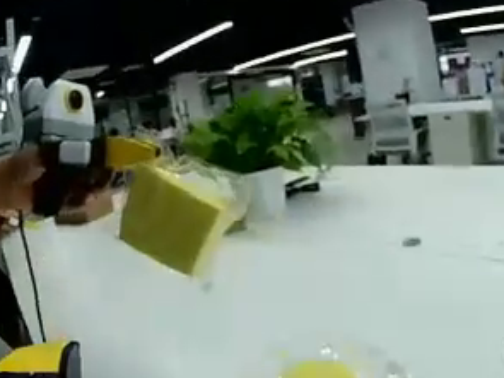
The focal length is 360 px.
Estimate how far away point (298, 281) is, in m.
0.58
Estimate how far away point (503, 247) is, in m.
0.53
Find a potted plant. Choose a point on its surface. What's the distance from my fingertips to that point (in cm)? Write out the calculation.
Where the fingertips would meet: at (321, 335), depth ≈ 12.8 cm
Potted plant: at (267, 132), depth ≈ 87.7 cm
Forward = object depth - fingertip depth = 87.7 - 12.8 = 74.9 cm
Right of the fingertips ≈ -7.1 cm
Down from the fingertips ≈ -19.0 cm
Total distance = √(forward² + right² + down²) = √(74.9² + (-7.1)² + (-19.0)²) = 77.6 cm
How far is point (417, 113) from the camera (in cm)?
319.7
